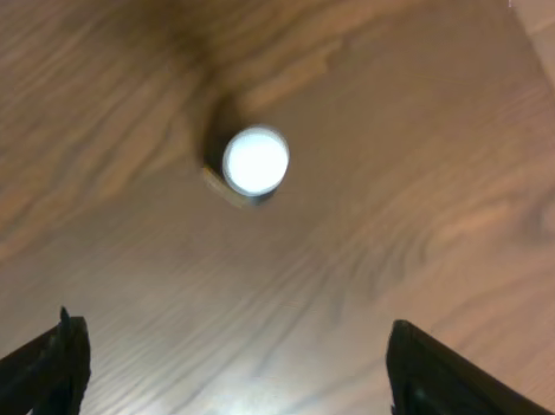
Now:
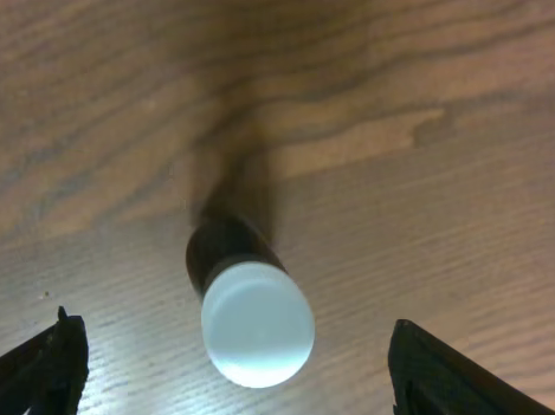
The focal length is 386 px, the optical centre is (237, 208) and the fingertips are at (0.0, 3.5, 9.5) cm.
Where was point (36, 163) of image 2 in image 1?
[78, 151]
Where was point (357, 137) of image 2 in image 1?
[290, 74]
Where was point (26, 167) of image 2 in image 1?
[72, 155]
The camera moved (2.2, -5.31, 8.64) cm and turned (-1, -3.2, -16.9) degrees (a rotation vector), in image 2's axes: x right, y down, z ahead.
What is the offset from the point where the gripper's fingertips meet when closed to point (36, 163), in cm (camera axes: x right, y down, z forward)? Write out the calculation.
Match in image 1: (78, 151)
Lens distortion: small
Corrected for the turn = (78, 151) rotated by (1, 3.2, 16.9) degrees = (126, 105)
Shift in x = 126 - 36 = 90 px
Pixels from centre = 126 - 237 = -111 px
Depth = (focal length · move right - pixels from centre · move ahead) / shift = (386 · 2.2 - (-111) · 8.64) / 90 = (849.2 - (-959.04)) / 90 = 1808.24 / 90 = 20.1 cm
Right of the camera = (x - centre x) · depth / focal length = (36 - 237) · 20.1 / 386 = -10.5 cm
Down from the camera = (y - centre y) · depth / focal length = (163 - 208) · 20.1 / 386 = -2.3 cm
Offset = (right, down, depth) - fingertips = (-10.5, -2.3, 20.1) - (0.0, 3.5, 9.5) = (-10.5, -5.8, 10.6) cm
Would the fingertips close on that exact spot? no
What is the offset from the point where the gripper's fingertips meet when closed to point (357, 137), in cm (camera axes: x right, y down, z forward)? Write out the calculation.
Match in image 1: (290, 74)
Lens distortion: small
Corrected for the turn = (290, 74) rotated by (1, 3.2, 16.9) degrees = (351, 90)
Shift in y = 90 - 137 = -47 px
Pixels from centre = 90 - 208 = -118 px
Depth = (focal length · move down - pixels from centre · move ahead) / shift = (386 · (-5.31) - (-118) · 8.64) / (-47) = (-2049.66 - (-1019.52)) / (-47) = -1030.14 / (-47) = 21.9 cm
Right of the camera = (x - centre x) · depth / focal length = (357 - 237) · 21.9 / 386 = 6.8 cm
Down from the camera = (y - centre y) · depth / focal length = (137 - 208) · 21.9 / 386 = -4.0 cm
Offset = (right, down, depth) - fingertips = (6.8, -4.0, 21.9) - (0.0, 3.5, 9.5) = (6.8, -7.5, 12.4) cm
Would the fingertips close on that exact spot? no
